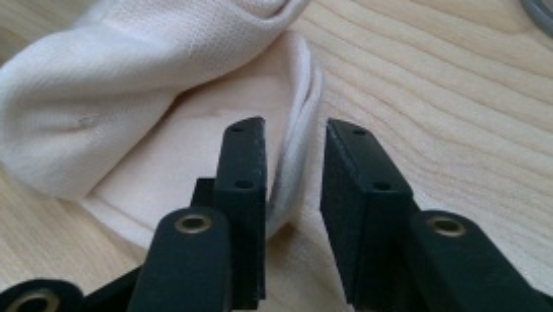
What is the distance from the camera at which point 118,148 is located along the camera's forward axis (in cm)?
11.0

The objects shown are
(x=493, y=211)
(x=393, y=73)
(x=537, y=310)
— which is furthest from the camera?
(x=393, y=73)

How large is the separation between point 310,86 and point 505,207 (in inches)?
2.55

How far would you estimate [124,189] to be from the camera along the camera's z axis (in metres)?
0.116

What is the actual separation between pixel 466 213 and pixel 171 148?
0.269ft

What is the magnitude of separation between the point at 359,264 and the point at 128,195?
0.067 meters

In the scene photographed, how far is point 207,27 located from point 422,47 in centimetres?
8.4

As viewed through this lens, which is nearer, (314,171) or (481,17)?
(314,171)

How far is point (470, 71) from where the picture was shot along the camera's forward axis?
14.7cm

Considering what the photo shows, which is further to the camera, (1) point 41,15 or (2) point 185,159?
(1) point 41,15

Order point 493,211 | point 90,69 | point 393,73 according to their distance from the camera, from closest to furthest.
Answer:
point 90,69, point 493,211, point 393,73

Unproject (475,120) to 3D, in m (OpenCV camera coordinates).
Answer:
(0.061, -0.011, 0.138)

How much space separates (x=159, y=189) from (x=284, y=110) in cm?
3.8

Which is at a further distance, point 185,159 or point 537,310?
point 185,159

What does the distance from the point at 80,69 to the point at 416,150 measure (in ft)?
0.312

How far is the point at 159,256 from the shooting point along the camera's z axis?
0.061 m

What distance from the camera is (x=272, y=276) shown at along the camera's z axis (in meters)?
0.117

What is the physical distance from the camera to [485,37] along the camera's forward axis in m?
0.155

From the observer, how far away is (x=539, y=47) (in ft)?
0.499

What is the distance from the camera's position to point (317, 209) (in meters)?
0.113

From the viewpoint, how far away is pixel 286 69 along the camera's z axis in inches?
4.58

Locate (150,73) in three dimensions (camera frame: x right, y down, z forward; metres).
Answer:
(-0.030, -0.020, 0.103)

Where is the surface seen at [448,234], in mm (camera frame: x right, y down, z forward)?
(26, 12, 68)
